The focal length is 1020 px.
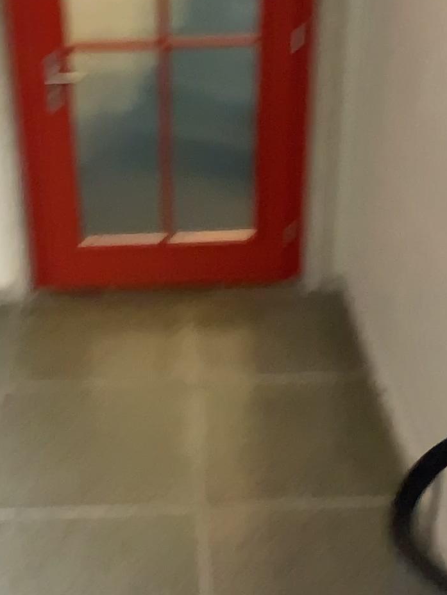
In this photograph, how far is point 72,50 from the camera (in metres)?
3.92

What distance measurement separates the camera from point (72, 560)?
3.11 m

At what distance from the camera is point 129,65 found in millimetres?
3966

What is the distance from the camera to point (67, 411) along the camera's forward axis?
374cm

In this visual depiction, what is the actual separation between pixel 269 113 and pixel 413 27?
1076 mm

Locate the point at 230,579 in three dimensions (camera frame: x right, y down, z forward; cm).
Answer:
(2, 83, 305)

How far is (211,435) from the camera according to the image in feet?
11.9

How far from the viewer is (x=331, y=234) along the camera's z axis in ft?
13.9

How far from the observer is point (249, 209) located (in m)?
4.31

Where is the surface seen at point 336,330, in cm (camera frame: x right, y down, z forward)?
(46, 13, 422)

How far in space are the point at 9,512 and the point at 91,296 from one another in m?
1.35

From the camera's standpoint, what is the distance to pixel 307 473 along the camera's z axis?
345 cm

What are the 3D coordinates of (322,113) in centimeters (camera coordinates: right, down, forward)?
(40, -74, 410)

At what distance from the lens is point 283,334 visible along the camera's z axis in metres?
4.22
